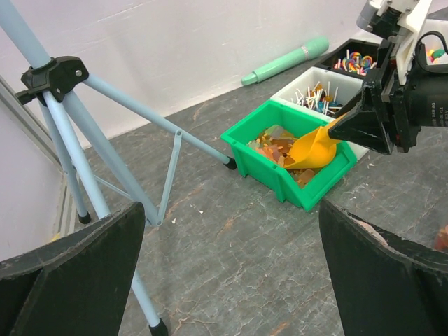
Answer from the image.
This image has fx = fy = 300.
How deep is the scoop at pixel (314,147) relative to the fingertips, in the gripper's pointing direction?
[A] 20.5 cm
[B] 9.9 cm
[A] 20.5 cm
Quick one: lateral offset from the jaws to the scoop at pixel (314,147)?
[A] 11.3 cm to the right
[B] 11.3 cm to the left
[A] 11.3 cm to the right
